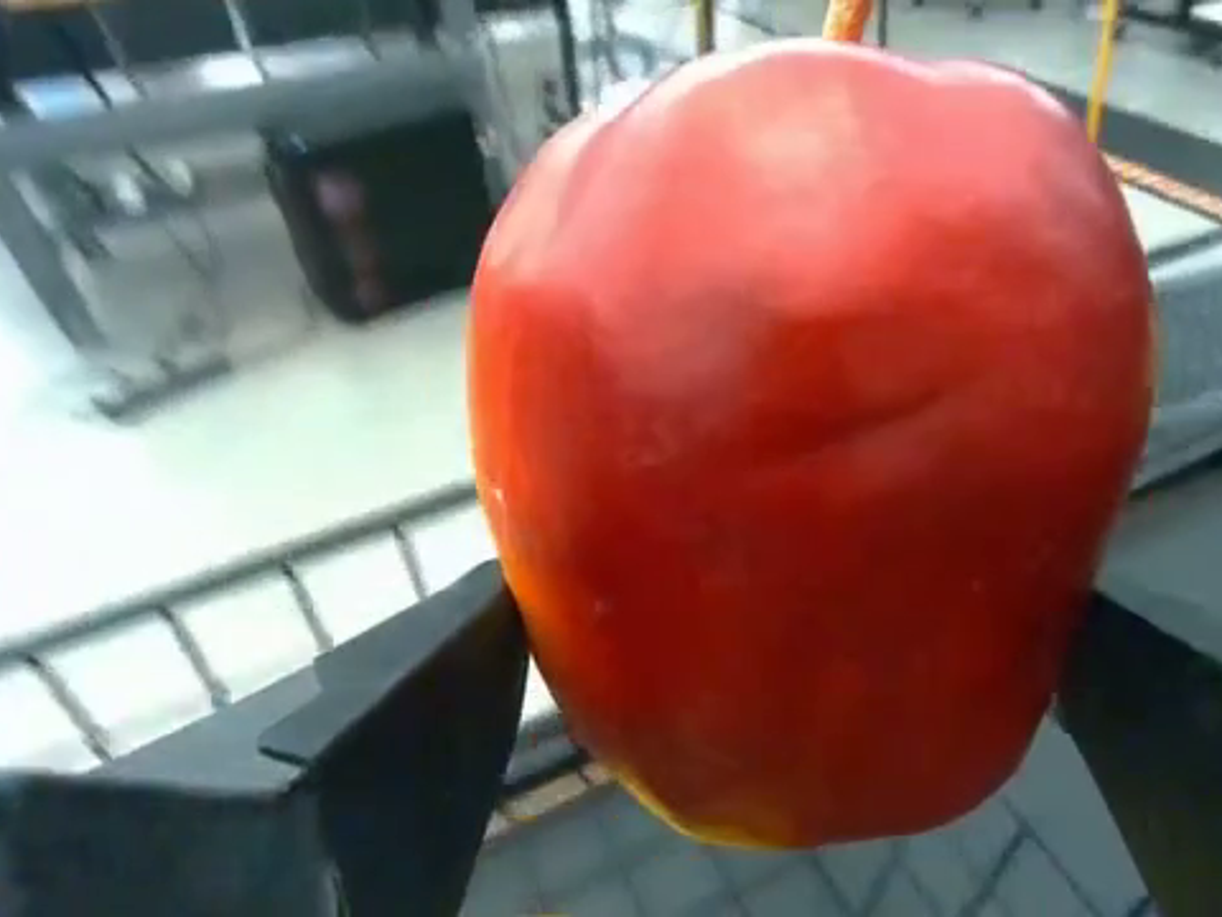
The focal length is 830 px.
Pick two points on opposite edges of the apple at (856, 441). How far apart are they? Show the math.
Real span ~ 6.4 cm
Edge pixels: (472, 441), (1144, 441)
Span in the image = 1144 - 472 = 672 px
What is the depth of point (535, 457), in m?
0.074
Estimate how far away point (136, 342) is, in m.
2.197
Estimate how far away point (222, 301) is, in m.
2.340
